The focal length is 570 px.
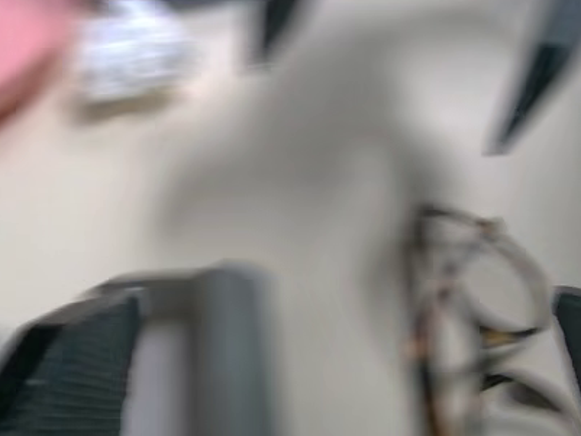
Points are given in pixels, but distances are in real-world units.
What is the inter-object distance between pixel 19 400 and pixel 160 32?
259 mm

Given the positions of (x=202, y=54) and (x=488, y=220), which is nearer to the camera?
(x=488, y=220)

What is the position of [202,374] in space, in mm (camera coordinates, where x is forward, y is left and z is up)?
(155, 24, -43)

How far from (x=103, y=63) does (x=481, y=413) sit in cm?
22.8

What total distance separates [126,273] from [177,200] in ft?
0.128

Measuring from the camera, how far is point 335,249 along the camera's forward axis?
21.6cm

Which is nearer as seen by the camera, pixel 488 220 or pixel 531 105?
pixel 531 105

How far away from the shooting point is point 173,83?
0.292 m

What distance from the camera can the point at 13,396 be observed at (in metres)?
0.063

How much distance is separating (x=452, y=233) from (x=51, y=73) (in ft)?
0.734

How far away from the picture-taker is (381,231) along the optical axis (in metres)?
0.219

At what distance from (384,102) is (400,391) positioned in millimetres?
139

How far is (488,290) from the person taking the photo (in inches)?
7.84

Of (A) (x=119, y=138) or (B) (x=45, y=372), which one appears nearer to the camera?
(B) (x=45, y=372)

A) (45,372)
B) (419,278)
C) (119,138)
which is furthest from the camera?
(119,138)

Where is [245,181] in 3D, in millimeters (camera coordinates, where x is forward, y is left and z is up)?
(244, 19, 15)

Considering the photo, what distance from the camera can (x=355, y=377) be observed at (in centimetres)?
18.4

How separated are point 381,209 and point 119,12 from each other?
0.555ft

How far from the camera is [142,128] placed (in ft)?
0.898

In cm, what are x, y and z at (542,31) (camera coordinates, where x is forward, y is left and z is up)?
(16.0, -7.0, 5.2)

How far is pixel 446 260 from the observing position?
20.8 centimetres

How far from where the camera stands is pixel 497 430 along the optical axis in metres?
0.168

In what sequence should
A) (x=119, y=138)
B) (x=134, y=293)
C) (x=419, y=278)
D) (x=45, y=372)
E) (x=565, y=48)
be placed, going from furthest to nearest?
(x=119, y=138) → (x=419, y=278) → (x=565, y=48) → (x=134, y=293) → (x=45, y=372)
